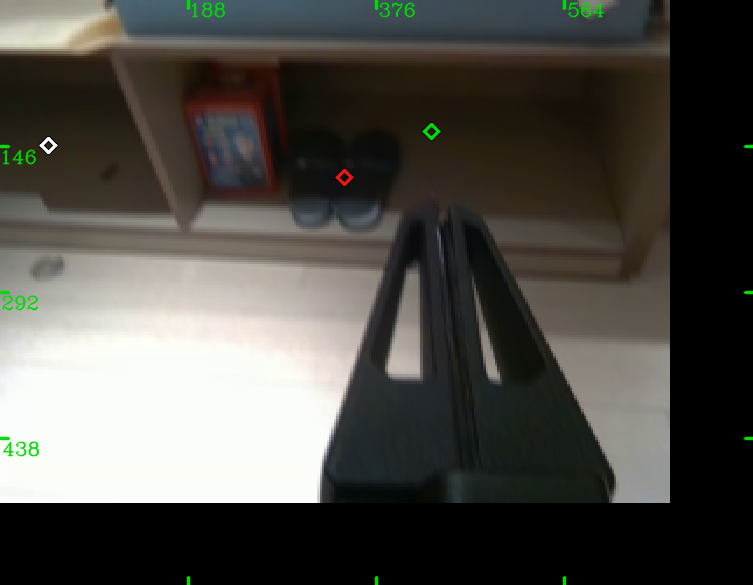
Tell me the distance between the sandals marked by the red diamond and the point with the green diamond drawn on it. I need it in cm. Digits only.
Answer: 26.4
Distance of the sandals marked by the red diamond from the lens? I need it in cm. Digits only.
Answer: 102.3
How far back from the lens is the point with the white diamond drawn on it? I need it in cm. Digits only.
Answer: 124.6
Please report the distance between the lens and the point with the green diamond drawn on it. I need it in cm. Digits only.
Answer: 115.5
